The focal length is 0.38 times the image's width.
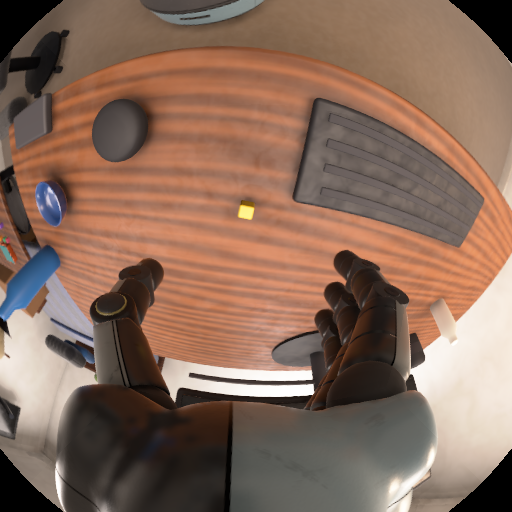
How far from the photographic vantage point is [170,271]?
39.4cm

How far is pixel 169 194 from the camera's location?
0.928 feet

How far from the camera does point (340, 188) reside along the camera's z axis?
25.4 centimetres

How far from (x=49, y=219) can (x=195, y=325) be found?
50.3 cm

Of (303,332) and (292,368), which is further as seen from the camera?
(292,368)

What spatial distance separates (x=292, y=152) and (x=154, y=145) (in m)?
0.205

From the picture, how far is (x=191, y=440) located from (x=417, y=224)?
42.6cm

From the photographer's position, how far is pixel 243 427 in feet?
0.071

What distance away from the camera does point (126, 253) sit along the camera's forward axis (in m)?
0.364

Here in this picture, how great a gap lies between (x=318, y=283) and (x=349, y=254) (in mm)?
284

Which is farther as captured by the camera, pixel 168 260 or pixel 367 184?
pixel 168 260

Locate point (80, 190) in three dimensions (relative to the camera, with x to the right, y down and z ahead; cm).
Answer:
(-35.8, -13.4, 26.1)

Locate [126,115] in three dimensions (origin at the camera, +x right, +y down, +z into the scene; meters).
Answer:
(-0.168, -0.182, 0.162)

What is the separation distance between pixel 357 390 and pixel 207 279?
0.393 m

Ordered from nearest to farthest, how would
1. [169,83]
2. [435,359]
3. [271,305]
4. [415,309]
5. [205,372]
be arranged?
[169,83] → [271,305] → [415,309] → [435,359] → [205,372]

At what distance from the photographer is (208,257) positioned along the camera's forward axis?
0.366m

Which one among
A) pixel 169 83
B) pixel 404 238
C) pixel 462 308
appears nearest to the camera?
pixel 169 83

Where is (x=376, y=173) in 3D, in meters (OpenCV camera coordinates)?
(0.181, -0.124, 0.232)

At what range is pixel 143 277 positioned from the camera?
0.385 feet

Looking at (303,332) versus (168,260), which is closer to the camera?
(168,260)

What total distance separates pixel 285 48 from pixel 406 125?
2.763 feet

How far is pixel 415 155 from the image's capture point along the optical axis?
0.197 metres

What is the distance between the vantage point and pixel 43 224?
30.3 centimetres
